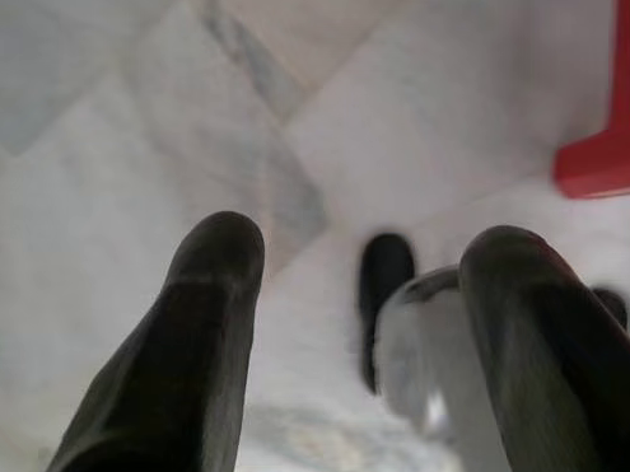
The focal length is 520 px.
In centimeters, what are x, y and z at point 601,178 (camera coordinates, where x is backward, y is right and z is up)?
(-54.2, 30.4, 6.1)

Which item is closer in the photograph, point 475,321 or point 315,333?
point 475,321

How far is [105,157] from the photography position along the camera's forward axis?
0.650 meters

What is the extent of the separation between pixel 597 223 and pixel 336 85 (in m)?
0.360

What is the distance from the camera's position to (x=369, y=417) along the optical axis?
2.118 feet

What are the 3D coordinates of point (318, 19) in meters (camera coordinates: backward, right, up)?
(-0.628, 0.005, 0.263)

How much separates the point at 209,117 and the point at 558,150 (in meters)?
0.426

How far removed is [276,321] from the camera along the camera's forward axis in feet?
2.114

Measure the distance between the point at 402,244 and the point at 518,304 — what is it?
1.832ft

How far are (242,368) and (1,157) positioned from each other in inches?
27.43

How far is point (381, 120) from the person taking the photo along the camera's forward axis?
0.630m

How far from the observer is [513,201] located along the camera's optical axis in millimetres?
627

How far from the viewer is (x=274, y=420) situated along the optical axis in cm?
65.0

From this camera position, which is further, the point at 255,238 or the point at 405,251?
the point at 405,251

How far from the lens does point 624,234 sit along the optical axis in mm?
624

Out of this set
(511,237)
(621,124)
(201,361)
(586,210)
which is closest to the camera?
(201,361)

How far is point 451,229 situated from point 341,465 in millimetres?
324

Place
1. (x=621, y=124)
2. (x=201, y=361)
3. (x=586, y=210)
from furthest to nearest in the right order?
(x=586, y=210) → (x=621, y=124) → (x=201, y=361)

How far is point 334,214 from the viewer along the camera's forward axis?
637mm

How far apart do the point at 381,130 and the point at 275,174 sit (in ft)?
0.459

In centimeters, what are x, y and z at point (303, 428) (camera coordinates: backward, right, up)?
(-65.0, -1.4, -24.0)

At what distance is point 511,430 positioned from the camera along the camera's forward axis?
8.3 centimetres

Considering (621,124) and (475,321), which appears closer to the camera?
(475,321)
